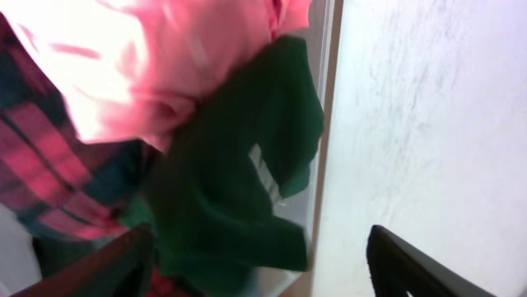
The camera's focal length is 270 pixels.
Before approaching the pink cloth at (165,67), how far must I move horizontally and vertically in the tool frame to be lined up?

It's 5.5 centimetres left and 4.9 centimetres up.

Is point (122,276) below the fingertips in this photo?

Yes.

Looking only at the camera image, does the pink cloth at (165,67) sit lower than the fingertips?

No.

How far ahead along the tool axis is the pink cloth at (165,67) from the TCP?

Close to 8.6 centimetres.

